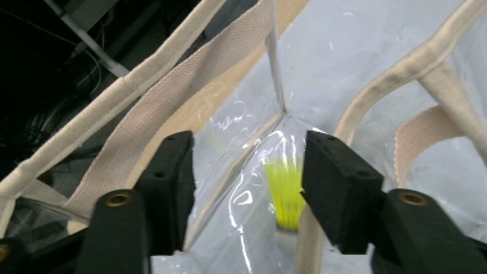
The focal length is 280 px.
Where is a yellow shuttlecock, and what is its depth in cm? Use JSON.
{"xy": [283, 172], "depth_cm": 30.1}
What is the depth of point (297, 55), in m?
0.364
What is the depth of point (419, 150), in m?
0.142
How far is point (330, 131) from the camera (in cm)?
30.5
